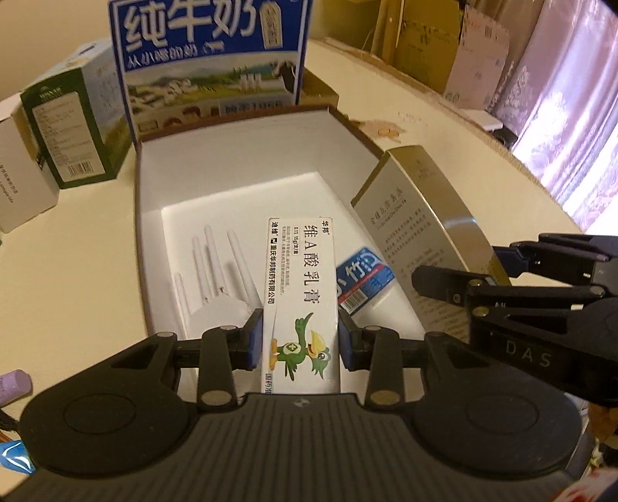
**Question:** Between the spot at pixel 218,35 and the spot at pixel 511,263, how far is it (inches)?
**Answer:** About 13.5 inches.

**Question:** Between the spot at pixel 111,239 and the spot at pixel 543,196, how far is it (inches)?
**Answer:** About 34.4 inches.

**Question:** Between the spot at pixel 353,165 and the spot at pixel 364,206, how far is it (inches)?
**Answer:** About 6.6 inches.

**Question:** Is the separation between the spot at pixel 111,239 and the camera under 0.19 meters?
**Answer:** Nope.

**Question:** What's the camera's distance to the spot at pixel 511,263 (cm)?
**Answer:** About 14.1 centimeters.

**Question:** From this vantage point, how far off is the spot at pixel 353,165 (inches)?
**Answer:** About 13.4 inches.

